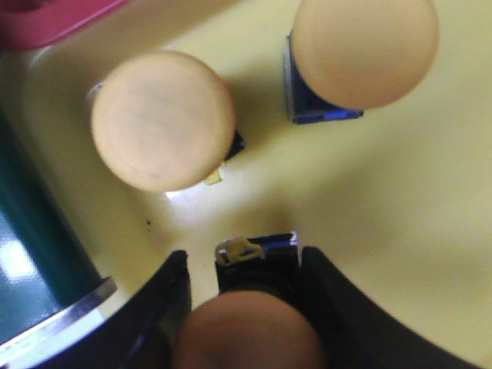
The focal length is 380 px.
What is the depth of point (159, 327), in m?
0.07
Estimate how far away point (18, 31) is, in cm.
14.6
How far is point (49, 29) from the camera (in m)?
0.15
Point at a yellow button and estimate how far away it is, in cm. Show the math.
Pixel: (163, 111)
Endpoints: (94, 138), (231, 104)
Span in pixels = √((231 − 94)² + (138 − 104)²) = 141 px
Real span ≈ 3.9 cm
Depth = focal length × real span / span in pixels = 380 × 3.9 / 141 = 10.5 cm
